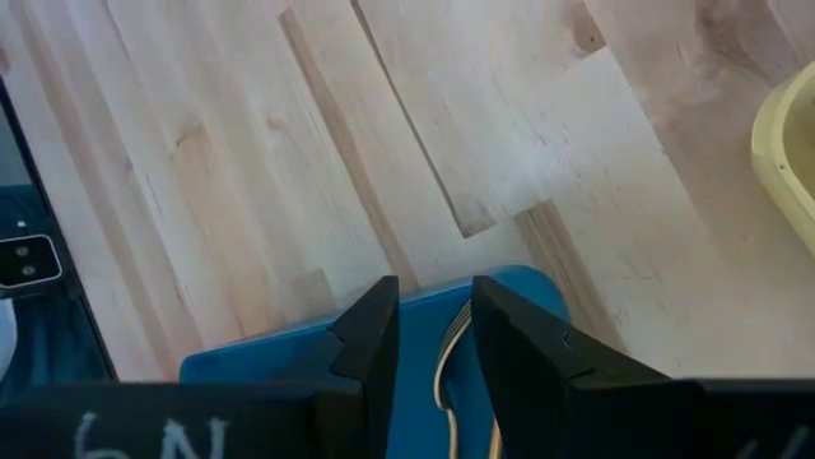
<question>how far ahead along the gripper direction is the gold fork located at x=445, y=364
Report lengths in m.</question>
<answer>0.070</answer>
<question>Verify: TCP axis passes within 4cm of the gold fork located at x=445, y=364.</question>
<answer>No.</answer>
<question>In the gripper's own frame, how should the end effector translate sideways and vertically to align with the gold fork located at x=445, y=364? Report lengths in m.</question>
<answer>0.009 right, 0.076 down</answer>
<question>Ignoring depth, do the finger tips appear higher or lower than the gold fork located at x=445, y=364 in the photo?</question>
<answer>Higher.</answer>
